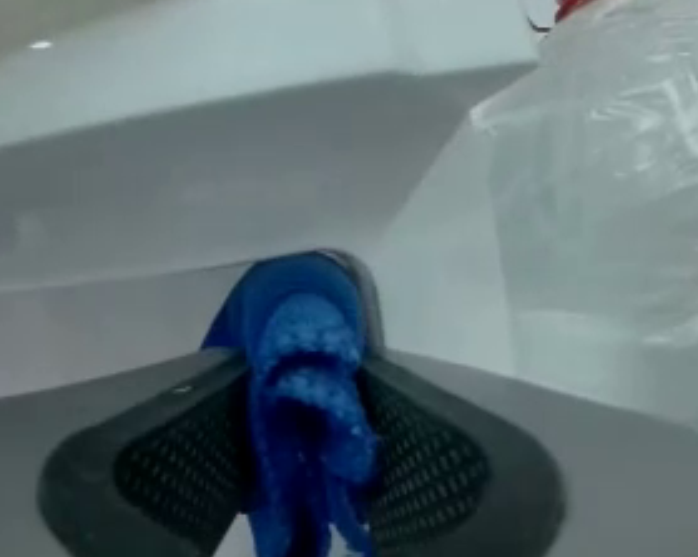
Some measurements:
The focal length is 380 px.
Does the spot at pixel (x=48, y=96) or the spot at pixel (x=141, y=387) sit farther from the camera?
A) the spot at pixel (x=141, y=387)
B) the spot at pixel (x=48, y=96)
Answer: A) the spot at pixel (x=141, y=387)
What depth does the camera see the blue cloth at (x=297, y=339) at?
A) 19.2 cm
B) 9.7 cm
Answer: B) 9.7 cm
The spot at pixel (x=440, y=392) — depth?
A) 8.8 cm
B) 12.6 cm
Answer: A) 8.8 cm
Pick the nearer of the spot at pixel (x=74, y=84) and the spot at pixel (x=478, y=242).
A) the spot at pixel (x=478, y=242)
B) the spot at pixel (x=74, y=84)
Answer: B) the spot at pixel (x=74, y=84)
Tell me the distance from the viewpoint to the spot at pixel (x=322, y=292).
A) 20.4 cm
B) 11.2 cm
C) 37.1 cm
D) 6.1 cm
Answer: B) 11.2 cm
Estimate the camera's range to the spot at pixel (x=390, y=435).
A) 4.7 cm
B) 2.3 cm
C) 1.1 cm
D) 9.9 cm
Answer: D) 9.9 cm
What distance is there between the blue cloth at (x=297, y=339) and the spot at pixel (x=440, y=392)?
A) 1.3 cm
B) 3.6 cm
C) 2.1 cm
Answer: B) 3.6 cm
